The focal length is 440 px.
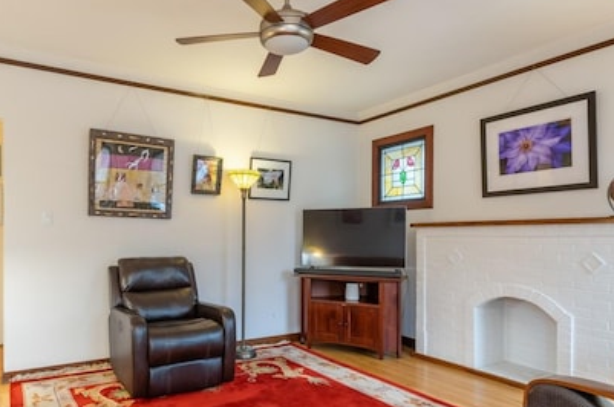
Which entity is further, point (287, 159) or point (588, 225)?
point (287, 159)

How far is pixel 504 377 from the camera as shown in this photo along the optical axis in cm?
372

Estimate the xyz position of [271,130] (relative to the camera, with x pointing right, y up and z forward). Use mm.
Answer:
(-414, 770, 4872)

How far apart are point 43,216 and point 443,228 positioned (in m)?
3.57

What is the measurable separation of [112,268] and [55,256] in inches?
19.0

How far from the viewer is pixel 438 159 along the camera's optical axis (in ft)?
15.4

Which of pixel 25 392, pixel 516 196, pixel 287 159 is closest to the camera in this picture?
pixel 25 392

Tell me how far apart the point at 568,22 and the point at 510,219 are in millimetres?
1478

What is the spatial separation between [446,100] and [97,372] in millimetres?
4115

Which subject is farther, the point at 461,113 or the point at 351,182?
the point at 351,182

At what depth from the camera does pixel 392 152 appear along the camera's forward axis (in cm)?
524

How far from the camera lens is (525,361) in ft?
13.3

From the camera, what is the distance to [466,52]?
3972mm

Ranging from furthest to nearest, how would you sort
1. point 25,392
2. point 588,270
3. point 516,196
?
point 516,196
point 588,270
point 25,392

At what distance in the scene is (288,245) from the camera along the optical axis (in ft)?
16.1

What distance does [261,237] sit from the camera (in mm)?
4677

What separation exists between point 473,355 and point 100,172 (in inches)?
143

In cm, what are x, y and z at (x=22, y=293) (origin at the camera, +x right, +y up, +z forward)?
(-233, -73, 322)

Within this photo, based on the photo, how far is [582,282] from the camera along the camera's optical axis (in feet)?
11.4

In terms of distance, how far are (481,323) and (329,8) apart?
302 cm

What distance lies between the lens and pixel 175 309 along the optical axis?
11.2 ft

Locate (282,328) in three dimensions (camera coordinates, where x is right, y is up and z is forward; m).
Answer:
(-0.29, -1.40, 4.78)

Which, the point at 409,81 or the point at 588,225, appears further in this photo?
the point at 409,81
